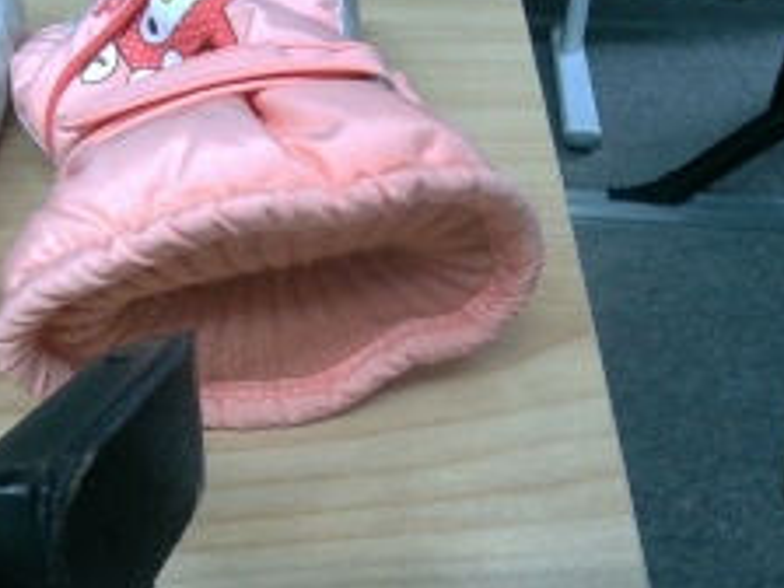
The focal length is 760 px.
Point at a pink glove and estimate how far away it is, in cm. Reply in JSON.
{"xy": [274, 215], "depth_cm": 11.9}
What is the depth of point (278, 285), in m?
0.14
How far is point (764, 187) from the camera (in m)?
1.30
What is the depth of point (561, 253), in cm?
20.0
